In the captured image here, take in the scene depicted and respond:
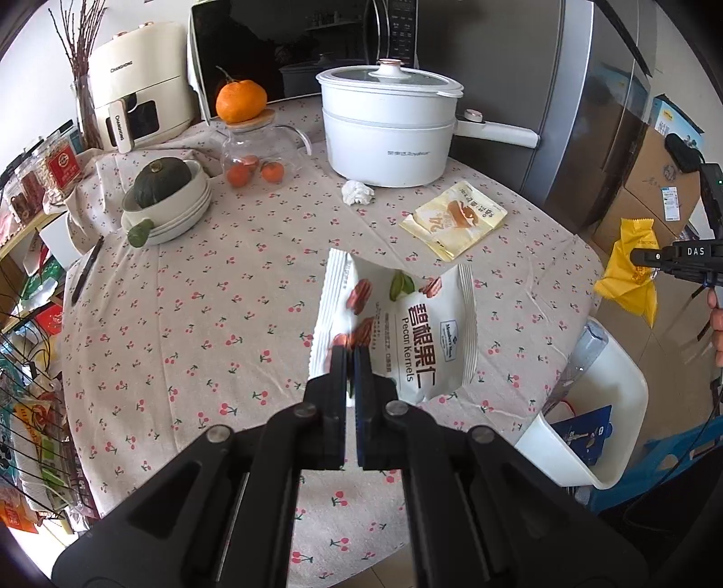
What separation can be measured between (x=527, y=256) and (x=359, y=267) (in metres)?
0.330

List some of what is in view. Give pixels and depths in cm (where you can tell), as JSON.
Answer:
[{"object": "pale yellow flat packet", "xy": [454, 217], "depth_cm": 37.3}, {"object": "cherry-print tablecloth", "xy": [204, 317], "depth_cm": 28.4}, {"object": "white bin", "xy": [588, 407]}, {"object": "black pen", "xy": [86, 272]}, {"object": "white pecan-kernel bag", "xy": [407, 326], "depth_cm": 13.8}, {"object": "crumpled white tissue", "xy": [357, 193], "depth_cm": 39.1}]

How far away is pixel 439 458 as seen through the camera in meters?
0.057

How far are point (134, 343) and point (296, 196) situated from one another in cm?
32.2

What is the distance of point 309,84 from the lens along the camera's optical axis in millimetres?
443

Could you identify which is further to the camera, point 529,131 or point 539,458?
point 529,131

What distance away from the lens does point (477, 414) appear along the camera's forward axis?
215 millimetres

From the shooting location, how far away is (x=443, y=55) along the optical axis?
0.543m

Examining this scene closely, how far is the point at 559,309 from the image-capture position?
280 mm

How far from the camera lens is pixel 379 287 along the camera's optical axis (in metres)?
0.133

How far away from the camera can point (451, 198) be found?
0.378m

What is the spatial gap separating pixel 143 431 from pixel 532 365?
15.91 inches

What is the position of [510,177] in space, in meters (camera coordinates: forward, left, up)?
(0.559, -0.391, 0.263)

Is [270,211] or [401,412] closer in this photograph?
[401,412]

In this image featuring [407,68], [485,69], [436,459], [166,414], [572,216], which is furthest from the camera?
[572,216]

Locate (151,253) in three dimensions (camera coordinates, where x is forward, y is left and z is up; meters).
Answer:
(0.353, 0.311, 0.050)

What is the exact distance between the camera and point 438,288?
0.459ft

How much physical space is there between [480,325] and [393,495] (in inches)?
7.59
